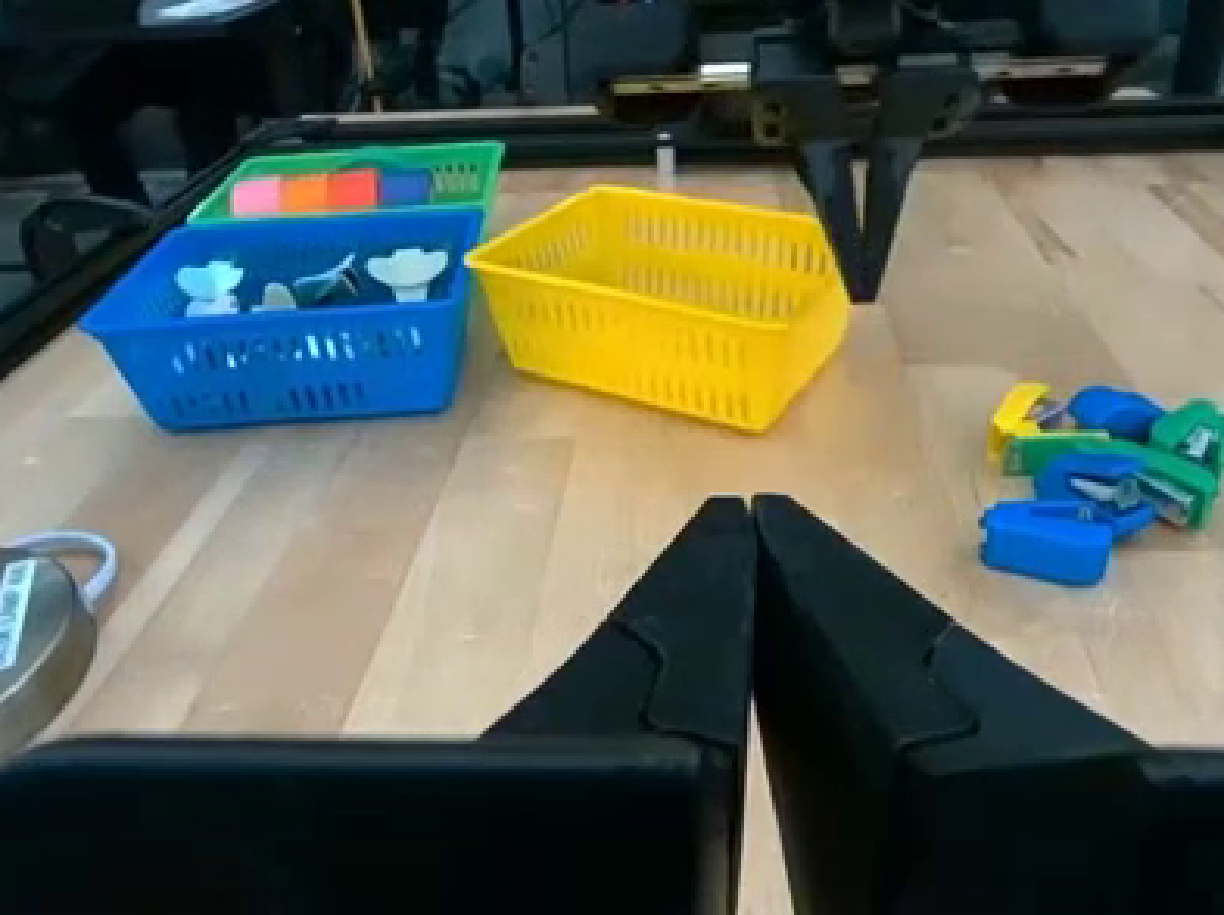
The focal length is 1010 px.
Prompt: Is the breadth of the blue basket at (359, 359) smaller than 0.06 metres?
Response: no

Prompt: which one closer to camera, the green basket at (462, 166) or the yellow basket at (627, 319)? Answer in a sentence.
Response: The yellow basket is nearer.

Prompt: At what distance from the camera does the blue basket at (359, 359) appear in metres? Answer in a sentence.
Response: That's 0.411 metres.

